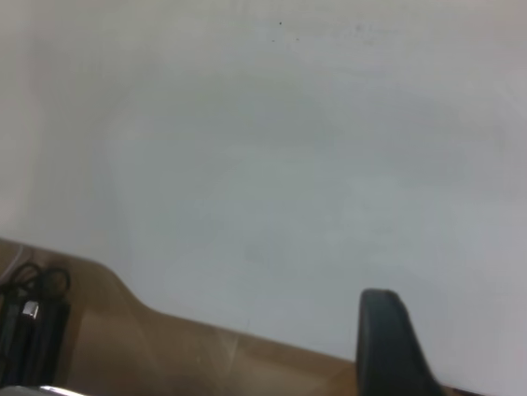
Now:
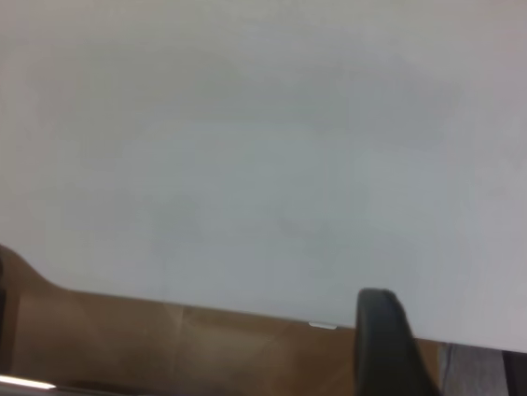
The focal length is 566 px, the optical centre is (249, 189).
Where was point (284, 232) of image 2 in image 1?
[369, 277]
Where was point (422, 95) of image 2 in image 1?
[515, 153]
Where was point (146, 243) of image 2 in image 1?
[234, 275]
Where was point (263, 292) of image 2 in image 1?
[344, 335]
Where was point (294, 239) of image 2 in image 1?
[378, 285]
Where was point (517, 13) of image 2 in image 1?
out of view
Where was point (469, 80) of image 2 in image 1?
out of view
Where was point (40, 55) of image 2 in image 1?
[150, 92]
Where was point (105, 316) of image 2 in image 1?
[161, 339]
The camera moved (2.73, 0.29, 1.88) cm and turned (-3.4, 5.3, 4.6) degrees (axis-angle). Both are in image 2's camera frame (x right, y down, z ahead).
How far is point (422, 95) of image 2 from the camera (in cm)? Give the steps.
Same point in image 1: (515, 153)
Lens distortion: small
Corrected for the turn = (515, 153) rotated by (3.4, -5.3, -4.6) degrees = (450, 103)
Disparity in x = 450 - 422 = 28 px
Pixels from centre = 450 - 249 = 201 px
Depth = (focal length × move right - pixels from centre × move ahead) / disparity = (566 × 2.73 - 201 × 1.88) / 28 = (1545.18 - 377.88) / 28 = 1167.3 / 28 = 41.7 cm
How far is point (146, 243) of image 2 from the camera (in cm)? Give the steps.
Same point in image 1: (234, 275)
Lens distortion: small
Corrected for the turn = (234, 275) rotated by (3.4, -5.3, -4.6) degrees = (187, 244)
Disparity in x = 187 - 146 = 41 px
Pixels from centre = 187 - 249 = -62 px
Depth = (focal length × move right - pixels from centre × move ahead) / disparity = (566 × 2.73 - (-62) × 1.88) / 41 = (1545.18 - (-116.56)) / 41 = 1661.74 / 41 = 40.5 cm
